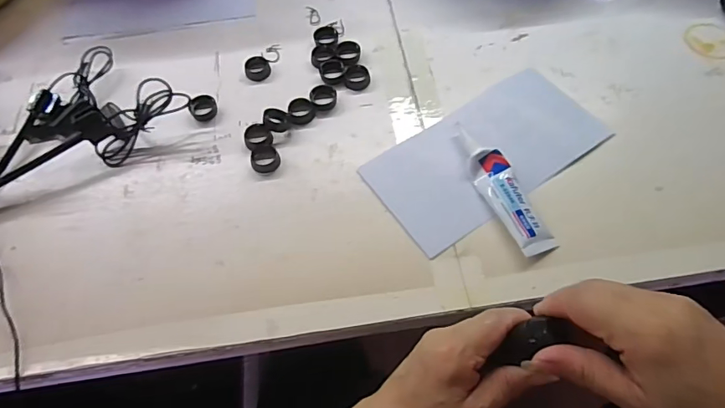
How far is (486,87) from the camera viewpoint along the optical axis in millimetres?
507

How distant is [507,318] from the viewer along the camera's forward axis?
0.29m

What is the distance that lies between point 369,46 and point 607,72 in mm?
266

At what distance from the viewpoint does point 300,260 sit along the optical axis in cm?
41.5

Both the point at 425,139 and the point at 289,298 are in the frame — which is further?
the point at 425,139

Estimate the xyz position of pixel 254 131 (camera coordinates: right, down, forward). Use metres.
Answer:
(-0.111, -0.074, 0.477)

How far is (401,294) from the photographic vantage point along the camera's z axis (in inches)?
15.66

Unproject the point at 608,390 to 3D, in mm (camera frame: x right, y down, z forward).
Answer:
(127, 97, 241)

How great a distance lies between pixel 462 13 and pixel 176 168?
0.38 metres

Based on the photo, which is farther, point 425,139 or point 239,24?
point 239,24

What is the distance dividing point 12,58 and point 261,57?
0.990 ft

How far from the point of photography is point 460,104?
49.4 centimetres

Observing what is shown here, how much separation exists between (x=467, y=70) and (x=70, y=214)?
17.13 inches

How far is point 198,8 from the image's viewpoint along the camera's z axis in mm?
598

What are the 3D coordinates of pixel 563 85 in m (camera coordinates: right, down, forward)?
(0.216, -0.127, 0.502)

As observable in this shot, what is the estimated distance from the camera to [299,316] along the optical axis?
385 millimetres

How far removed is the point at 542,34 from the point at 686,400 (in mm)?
432

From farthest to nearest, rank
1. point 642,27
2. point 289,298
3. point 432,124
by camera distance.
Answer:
1. point 642,27
2. point 432,124
3. point 289,298

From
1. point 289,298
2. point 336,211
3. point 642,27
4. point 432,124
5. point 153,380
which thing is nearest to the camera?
point 289,298

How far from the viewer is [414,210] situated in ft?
1.43

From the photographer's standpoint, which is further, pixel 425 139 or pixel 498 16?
pixel 498 16

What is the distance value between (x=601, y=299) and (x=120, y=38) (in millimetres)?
582

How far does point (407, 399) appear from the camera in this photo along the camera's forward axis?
0.976ft
